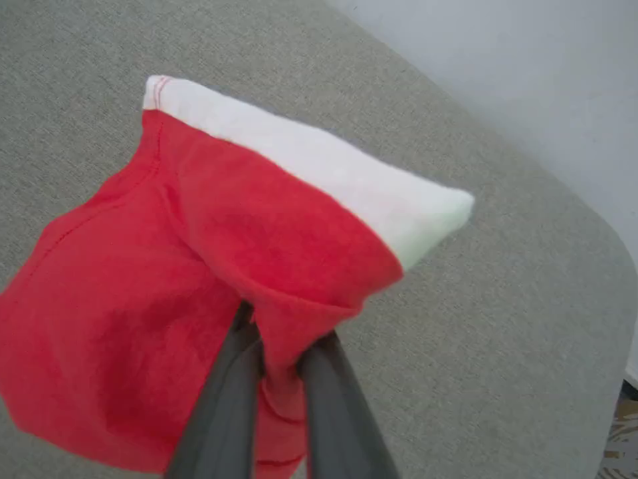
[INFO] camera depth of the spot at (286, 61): 0.275m
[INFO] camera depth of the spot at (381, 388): 0.228m
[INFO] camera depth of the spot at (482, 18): 0.365m
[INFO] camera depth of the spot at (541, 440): 0.267m
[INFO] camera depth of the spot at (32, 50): 0.204m
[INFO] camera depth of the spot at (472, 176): 0.311m
